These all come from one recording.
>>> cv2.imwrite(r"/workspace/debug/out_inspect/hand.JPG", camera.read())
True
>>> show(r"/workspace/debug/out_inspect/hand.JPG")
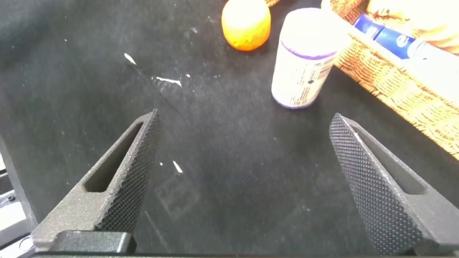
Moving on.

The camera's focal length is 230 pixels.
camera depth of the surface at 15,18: 45 cm.
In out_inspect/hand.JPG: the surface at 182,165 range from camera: 31 cm.
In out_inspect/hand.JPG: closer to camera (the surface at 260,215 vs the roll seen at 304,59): The roll seen at 304,59.
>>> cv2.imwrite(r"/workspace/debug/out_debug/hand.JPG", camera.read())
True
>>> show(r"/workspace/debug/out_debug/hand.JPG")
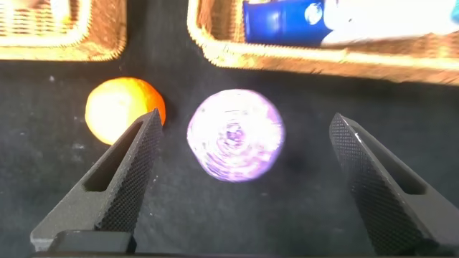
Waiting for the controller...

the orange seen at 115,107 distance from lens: 21 cm.
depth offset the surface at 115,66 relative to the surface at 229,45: 8 cm.
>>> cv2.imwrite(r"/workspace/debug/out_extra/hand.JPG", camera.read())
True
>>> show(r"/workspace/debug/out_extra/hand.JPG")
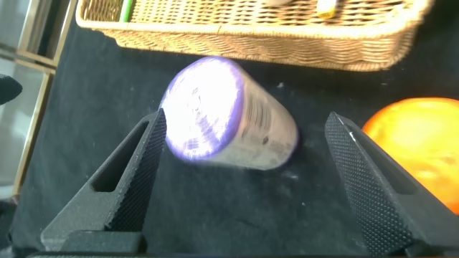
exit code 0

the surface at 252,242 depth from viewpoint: 23 cm.
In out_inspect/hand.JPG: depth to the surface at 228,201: 29 cm.
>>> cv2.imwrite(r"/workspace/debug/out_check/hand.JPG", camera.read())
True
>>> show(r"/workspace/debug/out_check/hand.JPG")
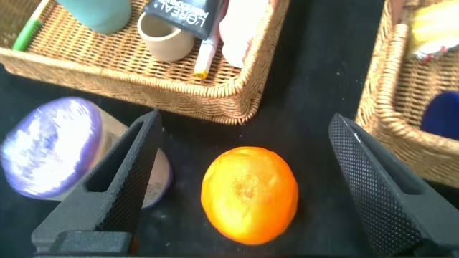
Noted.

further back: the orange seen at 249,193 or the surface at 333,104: The surface at 333,104.
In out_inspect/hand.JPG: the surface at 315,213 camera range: 27 cm.
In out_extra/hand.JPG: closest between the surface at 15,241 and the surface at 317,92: The surface at 317,92.
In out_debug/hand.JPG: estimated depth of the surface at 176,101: 27 cm.
